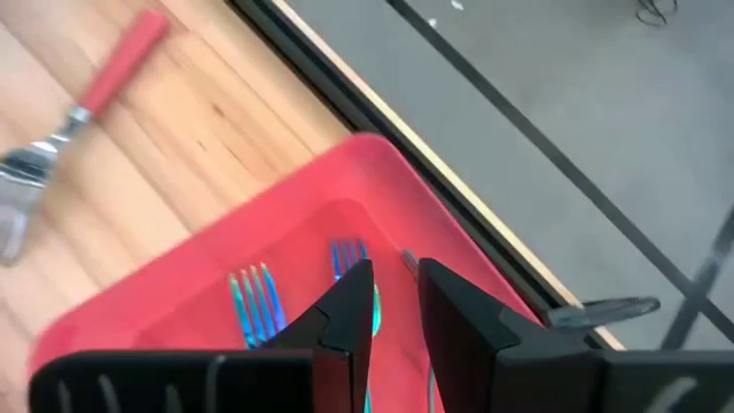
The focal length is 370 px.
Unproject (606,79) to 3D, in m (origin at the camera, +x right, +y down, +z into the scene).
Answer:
(1.073, -0.574, 1.637)

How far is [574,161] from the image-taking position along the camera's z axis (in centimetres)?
144.0

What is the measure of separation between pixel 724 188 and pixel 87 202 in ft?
7.213

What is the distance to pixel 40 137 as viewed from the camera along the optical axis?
0.227 m

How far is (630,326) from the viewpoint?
1.261 metres

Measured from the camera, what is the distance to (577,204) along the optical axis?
4.506 feet

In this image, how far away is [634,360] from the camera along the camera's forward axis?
3.4cm

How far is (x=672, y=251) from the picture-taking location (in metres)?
1.410

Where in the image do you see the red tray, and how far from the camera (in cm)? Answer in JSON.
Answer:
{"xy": [172, 286], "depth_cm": 21.6}

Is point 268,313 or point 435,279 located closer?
point 435,279

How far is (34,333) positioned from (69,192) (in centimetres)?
8.0

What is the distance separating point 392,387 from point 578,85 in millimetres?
1744

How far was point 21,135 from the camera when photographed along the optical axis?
22.5 cm

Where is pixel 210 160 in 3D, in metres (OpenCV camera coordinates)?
(-0.103, -0.032, 0.247)

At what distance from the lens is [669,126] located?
1.636 m

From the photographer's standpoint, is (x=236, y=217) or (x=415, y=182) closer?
(x=236, y=217)

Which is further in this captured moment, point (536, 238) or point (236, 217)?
point (536, 238)

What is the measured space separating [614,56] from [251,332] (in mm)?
2073
